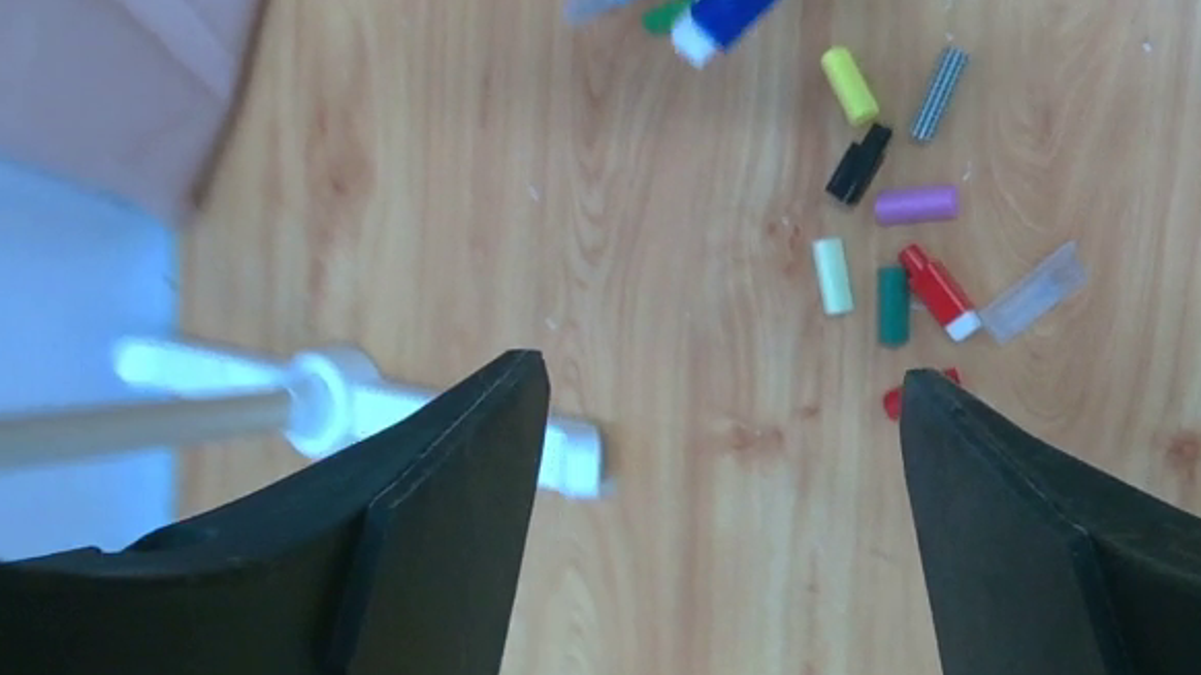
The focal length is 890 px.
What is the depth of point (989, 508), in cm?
10.0
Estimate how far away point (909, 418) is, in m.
0.144
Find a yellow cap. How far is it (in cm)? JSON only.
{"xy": [857, 100], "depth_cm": 35.1}
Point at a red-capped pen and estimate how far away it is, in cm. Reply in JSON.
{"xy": [935, 285], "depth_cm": 33.8}
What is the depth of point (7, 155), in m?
0.478
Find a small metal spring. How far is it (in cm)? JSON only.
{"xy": [954, 58], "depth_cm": 33.4}
